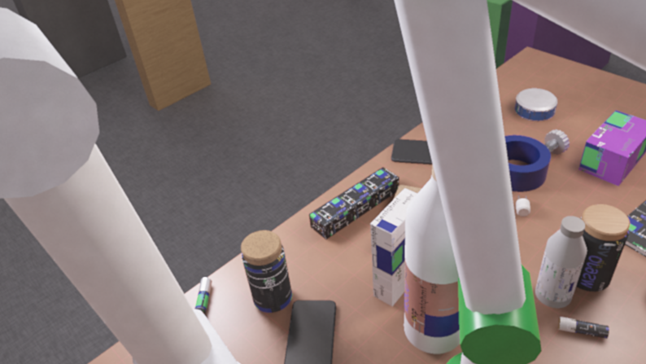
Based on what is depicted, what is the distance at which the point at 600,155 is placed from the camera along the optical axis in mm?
1019

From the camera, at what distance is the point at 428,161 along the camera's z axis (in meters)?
1.113

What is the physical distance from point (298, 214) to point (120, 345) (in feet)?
1.209

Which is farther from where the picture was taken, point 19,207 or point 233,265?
point 233,265

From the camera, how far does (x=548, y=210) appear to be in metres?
0.994

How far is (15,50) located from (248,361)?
0.576 meters

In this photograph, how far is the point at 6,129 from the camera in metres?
0.371

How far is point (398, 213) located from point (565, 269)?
0.807 ft

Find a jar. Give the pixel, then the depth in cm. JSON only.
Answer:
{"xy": [266, 271], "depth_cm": 81.1}

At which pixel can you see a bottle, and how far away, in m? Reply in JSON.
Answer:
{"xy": [561, 264], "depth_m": 0.780}

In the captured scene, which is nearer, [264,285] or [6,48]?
[6,48]

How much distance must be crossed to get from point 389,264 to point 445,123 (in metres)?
0.408

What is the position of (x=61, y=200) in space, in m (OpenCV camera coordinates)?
(-0.200, 0.014, 0.438)

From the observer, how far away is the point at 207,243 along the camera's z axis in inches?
82.72

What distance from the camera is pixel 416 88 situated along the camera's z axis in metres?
0.439

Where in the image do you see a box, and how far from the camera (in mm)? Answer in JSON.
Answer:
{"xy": [617, 147], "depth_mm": 1003}

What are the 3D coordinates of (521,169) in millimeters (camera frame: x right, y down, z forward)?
(358, -22, 1010)

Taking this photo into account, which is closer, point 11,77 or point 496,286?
point 11,77

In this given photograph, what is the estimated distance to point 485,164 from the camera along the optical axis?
1.498ft

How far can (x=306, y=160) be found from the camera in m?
2.427
